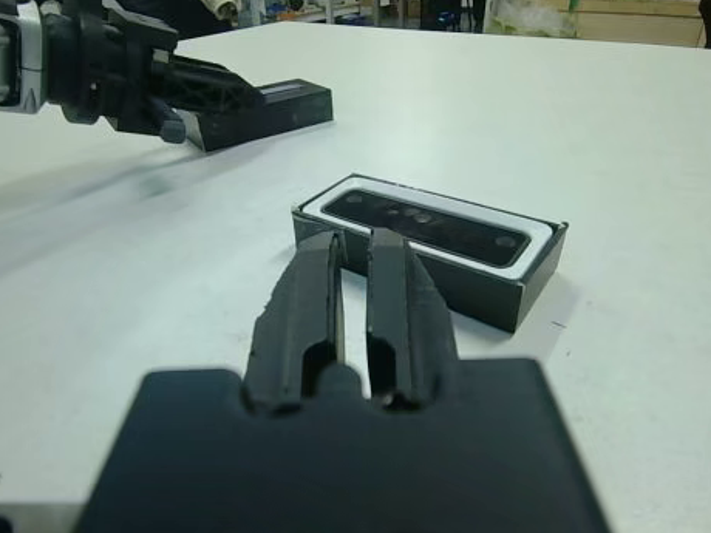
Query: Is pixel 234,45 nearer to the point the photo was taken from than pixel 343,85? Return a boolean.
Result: False
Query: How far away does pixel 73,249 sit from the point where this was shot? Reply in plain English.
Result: 22.6 centimeters, roughly.
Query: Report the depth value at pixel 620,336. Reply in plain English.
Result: Estimated at 16.1 centimeters.
